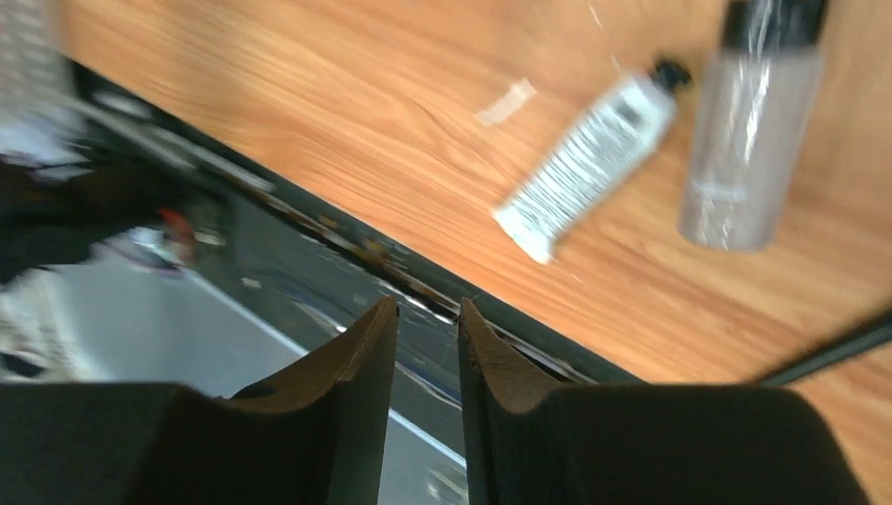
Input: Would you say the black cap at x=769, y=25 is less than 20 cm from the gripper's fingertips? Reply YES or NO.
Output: YES
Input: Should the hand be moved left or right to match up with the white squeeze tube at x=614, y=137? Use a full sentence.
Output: Compared with the jaws, the white squeeze tube at x=614, y=137 is off to the right.
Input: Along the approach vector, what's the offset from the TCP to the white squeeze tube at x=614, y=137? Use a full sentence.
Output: In the gripper's forward direction, the gap from the tips to the white squeeze tube at x=614, y=137 measures 8.3 cm.
